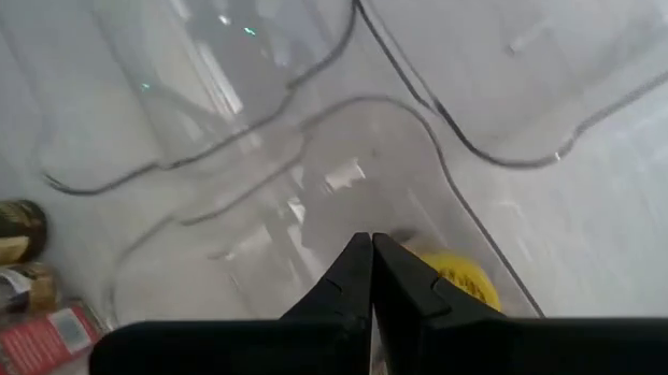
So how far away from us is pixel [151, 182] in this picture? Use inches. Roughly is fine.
11 in
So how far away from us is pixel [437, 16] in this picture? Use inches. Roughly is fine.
10 in
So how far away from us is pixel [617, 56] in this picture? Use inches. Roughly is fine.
10 in
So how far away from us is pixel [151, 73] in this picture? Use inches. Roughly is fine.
11 in
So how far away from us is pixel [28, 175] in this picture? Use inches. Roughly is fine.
11 in
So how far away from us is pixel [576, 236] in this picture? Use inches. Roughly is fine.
10 in
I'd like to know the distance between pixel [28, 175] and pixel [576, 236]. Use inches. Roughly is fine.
17 in
